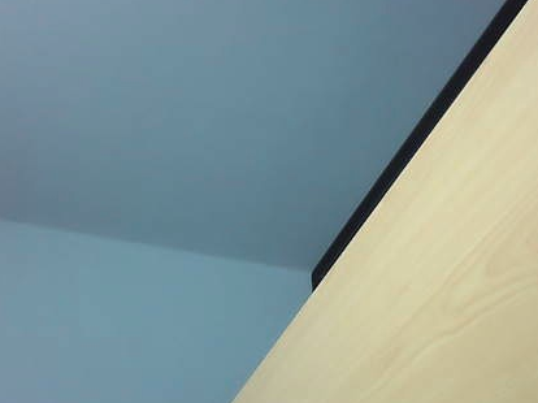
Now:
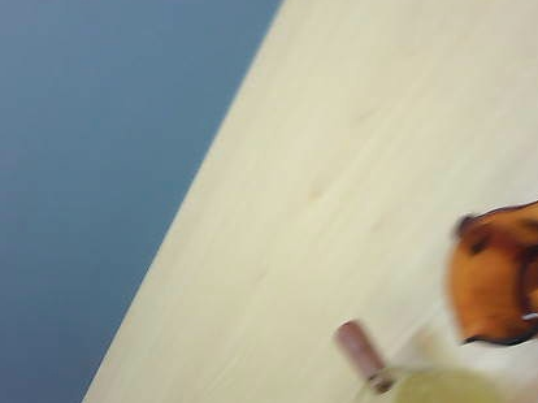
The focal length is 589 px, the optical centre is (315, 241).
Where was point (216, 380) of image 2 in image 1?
out of view
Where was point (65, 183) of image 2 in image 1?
[315, 37]
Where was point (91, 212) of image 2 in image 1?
[336, 72]
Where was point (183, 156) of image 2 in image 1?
[441, 13]
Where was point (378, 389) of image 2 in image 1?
out of view
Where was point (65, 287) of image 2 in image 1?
[300, 150]
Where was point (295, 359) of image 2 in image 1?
out of view
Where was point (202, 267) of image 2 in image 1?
out of view
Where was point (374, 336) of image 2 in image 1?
out of view
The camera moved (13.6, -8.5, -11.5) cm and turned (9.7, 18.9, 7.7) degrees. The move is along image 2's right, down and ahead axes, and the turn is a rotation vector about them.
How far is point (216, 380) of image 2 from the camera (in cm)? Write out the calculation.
Same point in image 1: out of view, so can't triangulate
Depth by eye ≈ 55.3 cm
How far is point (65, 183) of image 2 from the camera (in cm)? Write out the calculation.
Same point in image 1: (315, 37)
Lens distortion: small
With the camera's turn undone = (315, 37) rotated by (-9.7, -18.9, -7.7) degrees = (96, 150)
Parallax in y = 150 − 183 = -33 px
Pixels from centre = 150 − 241 = -91 px
Depth = (focal length × move down − pixels from centre × move ahead) / parallax = (589 × (-8.5) − (-91) × (-11.5)) / (-33) = (-5006.5 − 1046.5) / (-33) = -6053 / (-33) = 183.4 cm
